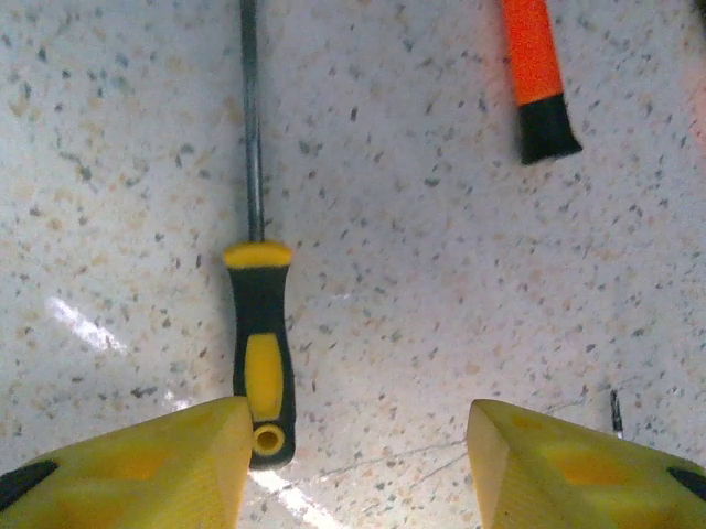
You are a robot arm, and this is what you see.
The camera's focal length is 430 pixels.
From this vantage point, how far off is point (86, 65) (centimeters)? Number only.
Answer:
10
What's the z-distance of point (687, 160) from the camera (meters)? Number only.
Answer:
0.14
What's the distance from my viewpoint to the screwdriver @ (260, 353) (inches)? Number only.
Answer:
4
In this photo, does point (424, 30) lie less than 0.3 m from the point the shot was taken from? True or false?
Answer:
true
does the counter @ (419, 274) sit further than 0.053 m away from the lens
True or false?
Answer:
true
